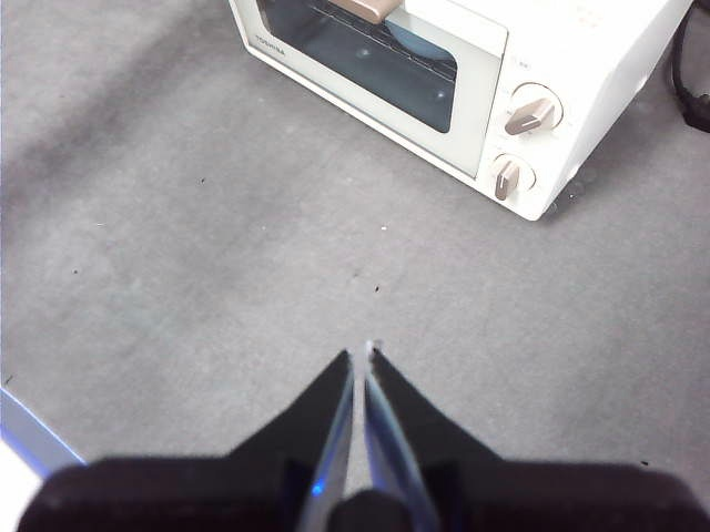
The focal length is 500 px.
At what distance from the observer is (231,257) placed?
477 mm

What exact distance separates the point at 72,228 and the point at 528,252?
44.3cm

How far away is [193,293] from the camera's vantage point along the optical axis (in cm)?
46.3

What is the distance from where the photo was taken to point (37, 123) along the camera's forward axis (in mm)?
559

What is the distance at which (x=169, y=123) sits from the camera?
54.9 cm

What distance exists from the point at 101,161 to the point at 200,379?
270 millimetres

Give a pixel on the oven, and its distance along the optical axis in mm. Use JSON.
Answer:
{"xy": [467, 68], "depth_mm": 354}

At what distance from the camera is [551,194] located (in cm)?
41.0

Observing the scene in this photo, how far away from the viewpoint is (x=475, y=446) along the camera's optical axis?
8.3 centimetres

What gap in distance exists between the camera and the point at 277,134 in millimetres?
535

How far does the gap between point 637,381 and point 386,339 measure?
206 mm

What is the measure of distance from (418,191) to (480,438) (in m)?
0.236

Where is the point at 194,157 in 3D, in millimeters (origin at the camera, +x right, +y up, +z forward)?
(-178, 112, 528)

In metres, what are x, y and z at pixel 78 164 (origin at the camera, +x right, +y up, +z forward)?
(-0.302, 0.106, 0.532)

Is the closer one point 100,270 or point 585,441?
point 585,441

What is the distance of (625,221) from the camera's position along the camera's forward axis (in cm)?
46.8

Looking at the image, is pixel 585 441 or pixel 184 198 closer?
pixel 585 441

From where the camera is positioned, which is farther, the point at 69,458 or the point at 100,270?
the point at 100,270
